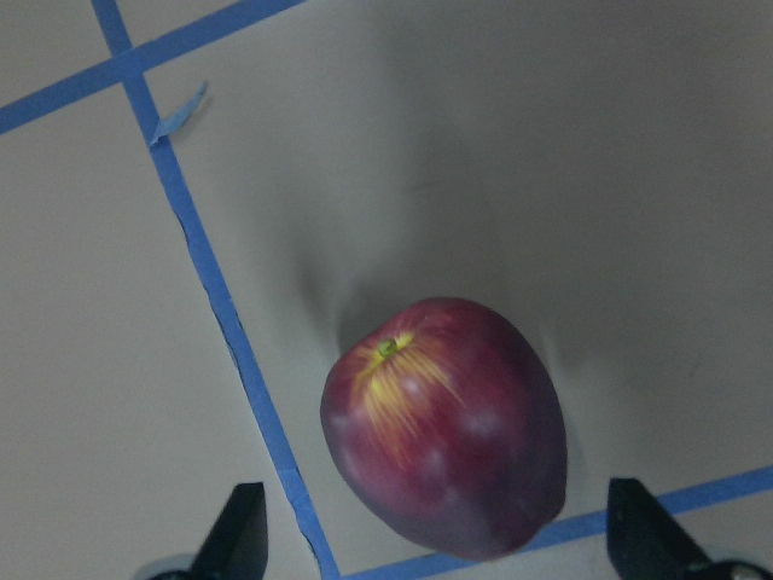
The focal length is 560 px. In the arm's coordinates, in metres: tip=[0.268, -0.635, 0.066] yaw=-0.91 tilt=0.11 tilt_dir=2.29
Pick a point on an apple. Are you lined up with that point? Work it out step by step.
Apple: pixel (449, 425)
Spot straight below the gripper: (433, 486)
Offset right in the image: about 0.004 m
Offset up in the image: about 0.017 m
Image right, in the arm's axes = (cos(yaw), sin(yaw)) = (cos(-0.91), sin(-0.91)) = (0.614, -0.790)
Image up, in the arm's axes = (-sin(yaw), cos(yaw)) = (0.790, 0.614)
Move = offset right * image right + offset up * image up = 0.004 * (0.614, -0.790) + 0.017 * (0.790, 0.614) = (0.016, 0.007) m
Target = tip + move = (0.268, -0.635) + (0.016, 0.007) = (0.284, -0.628) m
Distance to move = sqrt(0.016^2 + 0.007^2) = 0.017 m
Lined up (within 0.02 m)? 0.017 < 0.02, so yes
